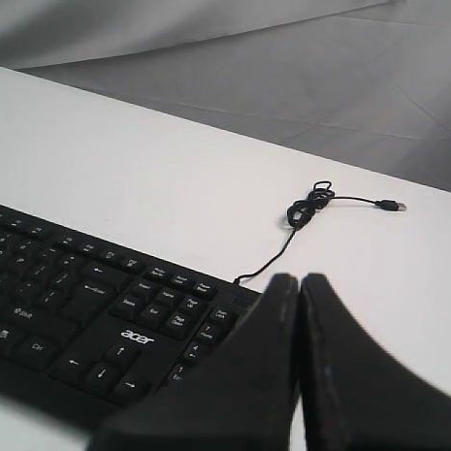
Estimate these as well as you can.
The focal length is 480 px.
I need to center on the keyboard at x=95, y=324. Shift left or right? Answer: left
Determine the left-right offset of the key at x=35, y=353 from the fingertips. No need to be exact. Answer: 16cm to the left
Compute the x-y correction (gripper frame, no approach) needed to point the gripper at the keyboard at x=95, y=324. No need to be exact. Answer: 13cm to the left, then 12cm down
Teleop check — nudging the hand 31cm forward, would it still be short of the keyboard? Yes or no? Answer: no
